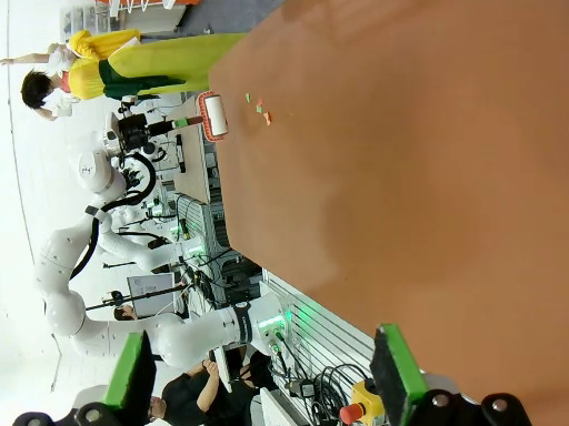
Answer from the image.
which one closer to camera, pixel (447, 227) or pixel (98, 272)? pixel (447, 227)
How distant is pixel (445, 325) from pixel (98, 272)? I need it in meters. 4.35 m
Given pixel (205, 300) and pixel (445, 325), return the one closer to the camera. pixel (445, 325)
